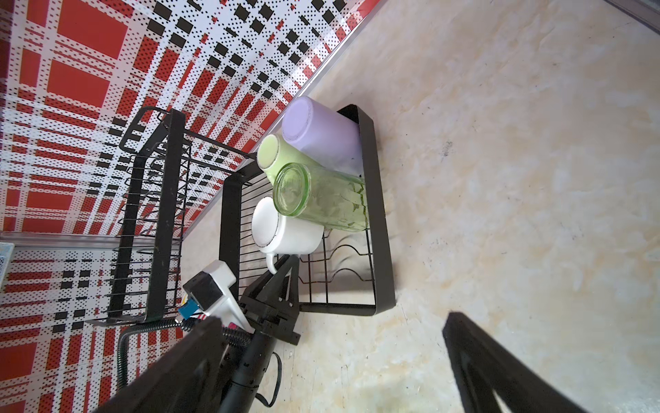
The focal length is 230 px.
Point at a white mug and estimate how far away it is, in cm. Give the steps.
Location: (283, 234)
Endpoints: (251, 224), (305, 253)
Span in pixels = √((305 - 251)² + (253 - 224)²) = 61 px
True span ≈ 9.2 cm
Depth = focal length × true span / span in pixels = 230 × 9.2 / 61 = 34.7 cm
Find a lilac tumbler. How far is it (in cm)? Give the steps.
Location: (317, 131)
Endpoints: (284, 114), (361, 156)
Span in pixels = √((361 - 284)² + (156 - 114)²) = 88 px
True span ≈ 12.2 cm
Depth = focal length × true span / span in pixels = 230 × 12.2 / 88 = 31.9 cm
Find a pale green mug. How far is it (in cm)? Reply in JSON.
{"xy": [276, 154], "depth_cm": 36.7}
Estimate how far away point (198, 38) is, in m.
0.444
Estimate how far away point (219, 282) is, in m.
0.275
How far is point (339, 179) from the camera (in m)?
0.314
